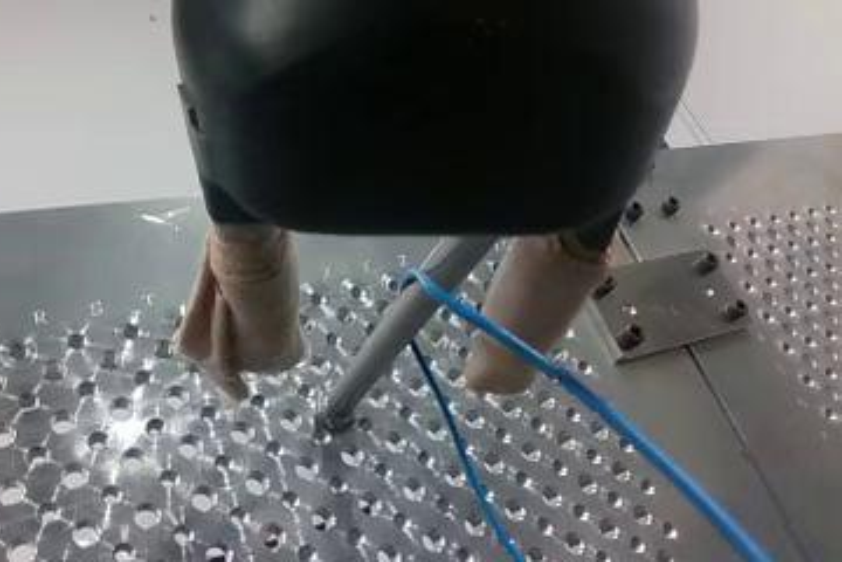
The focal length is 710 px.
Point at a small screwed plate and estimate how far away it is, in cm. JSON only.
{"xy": [670, 305], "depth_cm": 37.7}
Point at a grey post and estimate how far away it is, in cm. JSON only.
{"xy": [401, 326], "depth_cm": 22.2}
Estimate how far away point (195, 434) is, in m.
0.267
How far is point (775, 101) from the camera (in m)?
1.432
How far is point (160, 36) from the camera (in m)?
1.303
